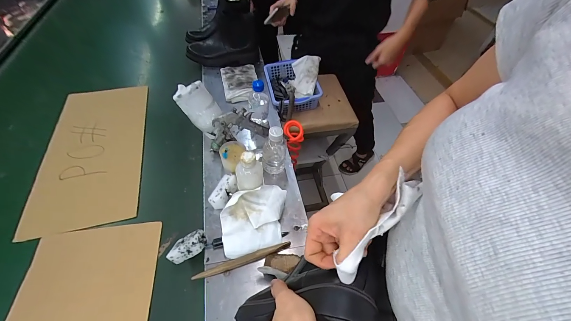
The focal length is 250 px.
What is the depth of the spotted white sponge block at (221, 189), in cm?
57.3
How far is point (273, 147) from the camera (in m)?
0.579
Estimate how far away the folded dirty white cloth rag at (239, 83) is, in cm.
86.1
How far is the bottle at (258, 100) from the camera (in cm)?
71.3
